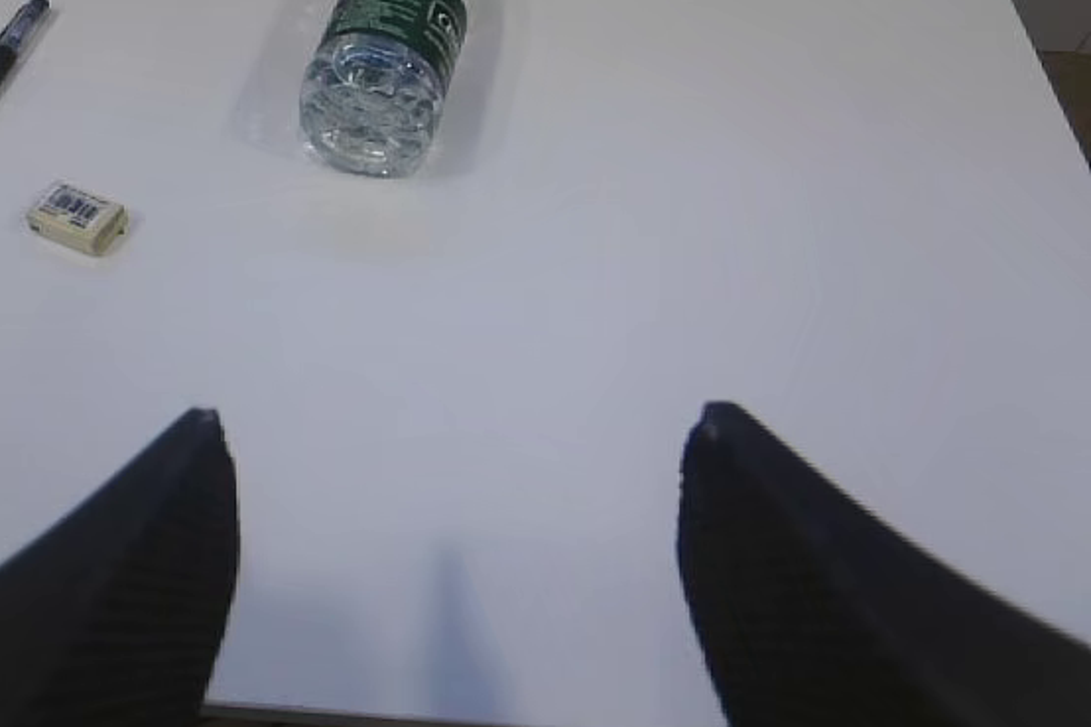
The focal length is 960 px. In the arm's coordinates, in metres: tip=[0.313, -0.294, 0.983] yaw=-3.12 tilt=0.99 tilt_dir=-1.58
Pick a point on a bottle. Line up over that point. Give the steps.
Bottle: pixel (379, 71)
Going straight down, the gripper lands at: (410, 683)
Error right in the picture ≈ -0.015 m
Error up in the picture ≈ 0.223 m
Picture right, in the arm's axes = (cos(yaw), sin(yaw)) = (cos(-3.12), sin(-3.12)) = (-1.000, -0.022)
Picture up, in the arm's axes = (-sin(yaw), cos(yaw)) = (0.022, -1.000)
Move = error right · picture right + error up · picture up = -0.015 · (-1.000, -0.022) + 0.223 · (0.022, -1.000) = (0.020, -0.223) m
Target = tip + move = (0.313, -0.294) + (0.020, -0.223) = (0.333, -0.517) m
Distance to move = √(0.020² + (-0.223)²) = 0.224 m
Lined up before the move (within 0.02 m)? 0.224 ≥ 0.02, so no
